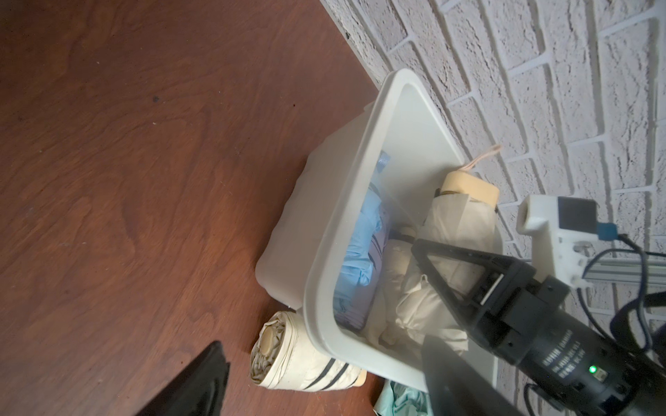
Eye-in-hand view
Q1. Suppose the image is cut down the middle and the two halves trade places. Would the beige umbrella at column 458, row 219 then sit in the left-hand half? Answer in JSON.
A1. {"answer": "yes"}

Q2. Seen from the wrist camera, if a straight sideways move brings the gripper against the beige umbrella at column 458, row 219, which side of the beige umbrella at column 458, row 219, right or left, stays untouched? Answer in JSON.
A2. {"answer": "right"}

